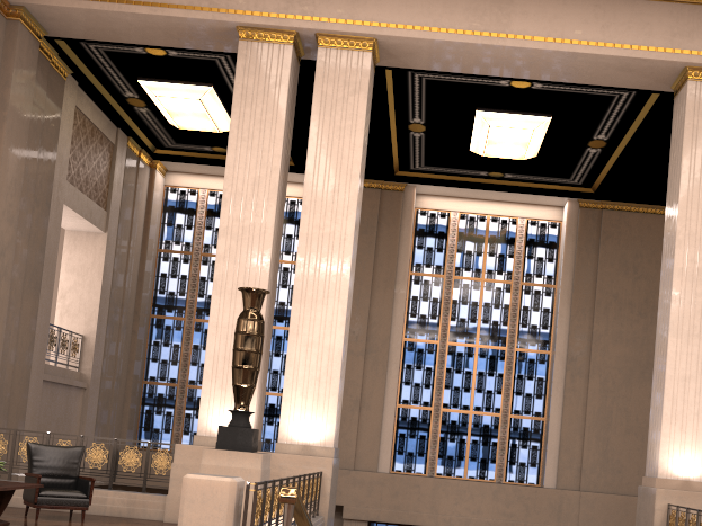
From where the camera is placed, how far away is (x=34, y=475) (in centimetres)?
1097

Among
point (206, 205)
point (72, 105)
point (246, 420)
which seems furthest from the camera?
point (206, 205)

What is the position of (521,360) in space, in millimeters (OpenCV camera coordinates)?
(3394, 1947, 19582)

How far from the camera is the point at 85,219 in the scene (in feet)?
55.5

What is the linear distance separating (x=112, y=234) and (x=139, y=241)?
150cm

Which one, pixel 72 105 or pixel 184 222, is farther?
pixel 184 222

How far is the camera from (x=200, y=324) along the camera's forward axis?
2016cm

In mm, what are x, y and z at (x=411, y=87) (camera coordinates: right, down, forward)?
(916, -2576, 15130)

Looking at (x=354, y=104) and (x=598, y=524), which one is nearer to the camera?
(x=354, y=104)

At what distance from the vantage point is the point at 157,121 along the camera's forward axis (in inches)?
715

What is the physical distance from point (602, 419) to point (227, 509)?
42.6 feet

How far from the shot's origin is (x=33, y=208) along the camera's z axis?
577 inches

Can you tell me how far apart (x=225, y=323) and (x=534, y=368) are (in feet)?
28.7

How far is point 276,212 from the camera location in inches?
510

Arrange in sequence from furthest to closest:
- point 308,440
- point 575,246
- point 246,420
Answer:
point 575,246 > point 308,440 > point 246,420

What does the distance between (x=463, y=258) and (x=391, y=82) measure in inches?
231

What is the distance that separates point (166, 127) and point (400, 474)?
7618 mm

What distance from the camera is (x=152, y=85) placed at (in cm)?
1611

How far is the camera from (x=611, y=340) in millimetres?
18895

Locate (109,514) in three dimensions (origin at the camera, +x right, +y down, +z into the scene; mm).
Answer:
(-2968, 3089, 12141)

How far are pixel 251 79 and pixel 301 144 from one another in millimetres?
4818

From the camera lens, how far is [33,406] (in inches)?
591

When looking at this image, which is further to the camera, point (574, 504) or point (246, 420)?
point (574, 504)
